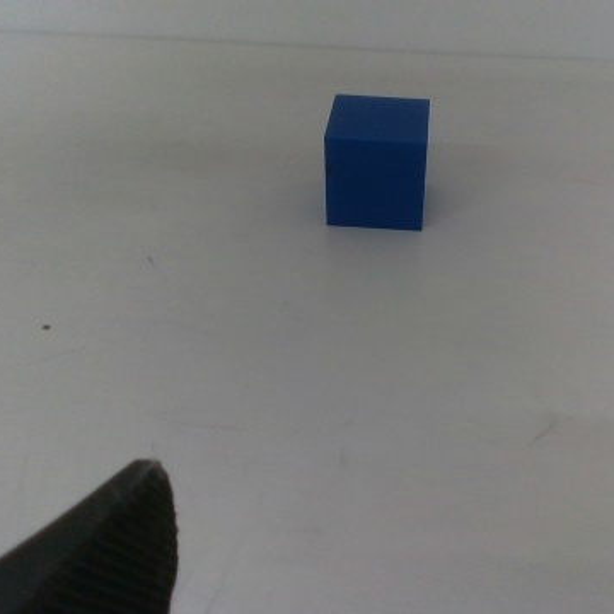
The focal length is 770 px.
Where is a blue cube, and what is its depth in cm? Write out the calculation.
Position in the image: (377, 128)
Edge pixels: (370, 227), (378, 98)
Size in the image = √((378 − 370)² + (227 − 98)²) = 129 px
Actual size ≈ 7.1 cm
Distance from the camera = focal length × actual size / size in the image = 770 × 7.1 / 129 = 42.4 cm
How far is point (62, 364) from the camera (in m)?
0.329
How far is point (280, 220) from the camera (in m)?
0.424
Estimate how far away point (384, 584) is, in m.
0.253
